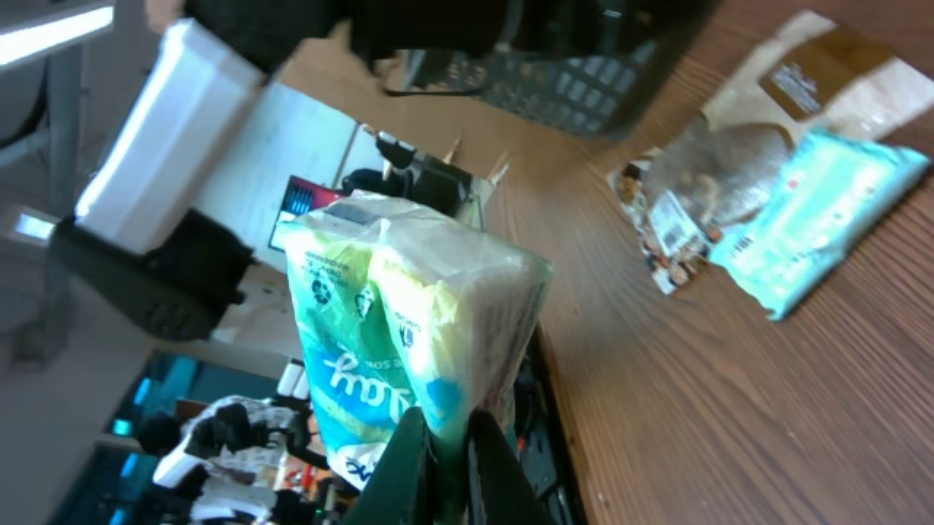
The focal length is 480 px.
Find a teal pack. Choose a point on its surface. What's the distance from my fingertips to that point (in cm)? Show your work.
Where the fingertips would meet: at (461, 434), depth ≈ 9.5 cm
Teal pack: at (848, 177), depth ≈ 28.9 cm
Ahead = object depth - fingertip depth = 28.9 - 9.5 = 19.4 cm
Right of the fingertips ≈ 23.8 cm
Down from the fingertips ≈ -8.6 cm
Total distance = sqrt(ahead^2 + right^2 + down^2) = sqrt(19.4^2 + 23.8^2 + (-8.6)^2) = 31.9 cm
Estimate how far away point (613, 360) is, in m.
0.48
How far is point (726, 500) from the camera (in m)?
0.32
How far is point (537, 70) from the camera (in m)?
0.53
